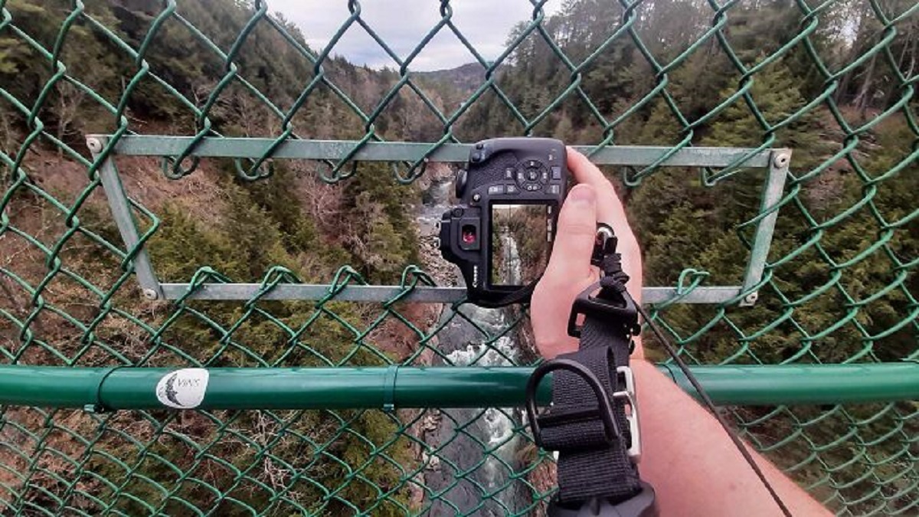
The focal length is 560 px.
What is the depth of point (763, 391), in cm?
48.8
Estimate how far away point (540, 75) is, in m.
0.605
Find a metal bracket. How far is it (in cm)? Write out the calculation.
Pixel: (417, 152)
Opposite edges: (109, 201), (776, 213)
Size in pixels = √((776 - 109)² + (213 - 201)²) = 667 px
Real size ≈ 56.1 cm
Distance from the camera = focal length × real size / size in pixels = 560 × 56.1 / 667 = 47.1 cm
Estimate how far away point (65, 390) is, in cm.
45.9
